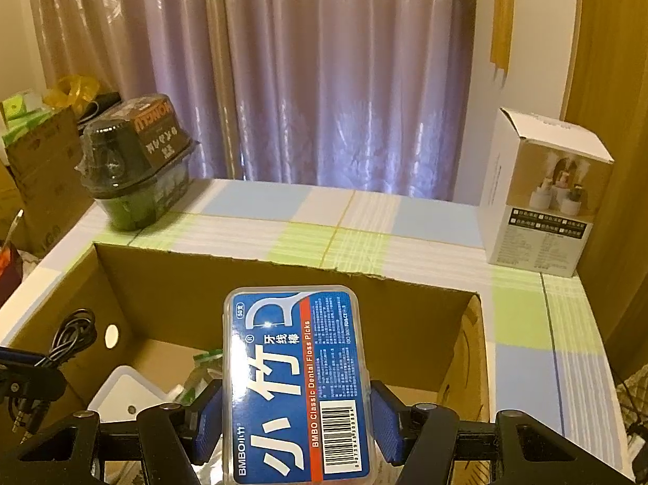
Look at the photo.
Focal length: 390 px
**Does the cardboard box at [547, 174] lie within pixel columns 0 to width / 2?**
no

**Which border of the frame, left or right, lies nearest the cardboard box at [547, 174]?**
right

